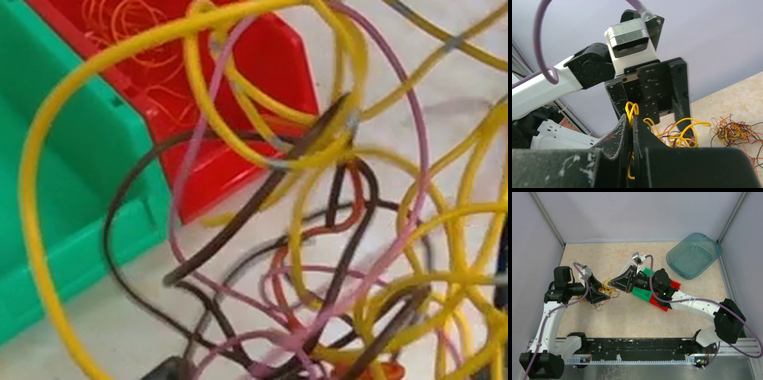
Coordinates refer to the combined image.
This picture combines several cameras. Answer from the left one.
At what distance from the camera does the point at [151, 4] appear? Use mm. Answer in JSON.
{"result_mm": 530}
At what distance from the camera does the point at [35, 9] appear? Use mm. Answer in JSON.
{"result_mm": 443}
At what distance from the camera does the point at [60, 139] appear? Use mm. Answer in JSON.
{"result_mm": 466}
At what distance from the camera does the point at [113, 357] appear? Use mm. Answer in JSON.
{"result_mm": 412}
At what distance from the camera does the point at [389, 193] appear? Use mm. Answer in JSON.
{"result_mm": 522}
